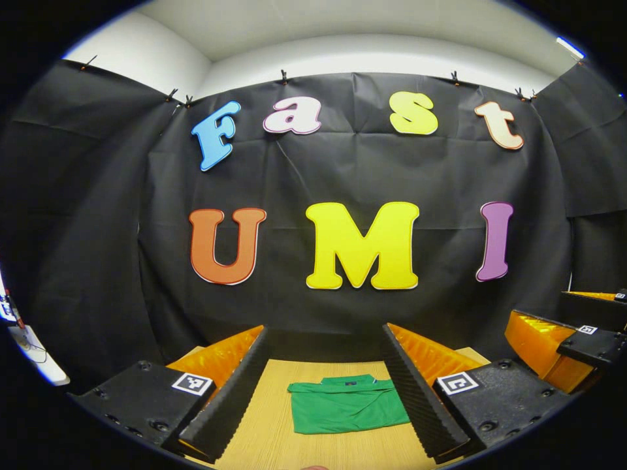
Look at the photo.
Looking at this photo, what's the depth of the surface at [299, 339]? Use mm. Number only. 595
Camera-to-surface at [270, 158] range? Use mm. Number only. 632
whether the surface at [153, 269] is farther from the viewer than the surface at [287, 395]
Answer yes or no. Yes.
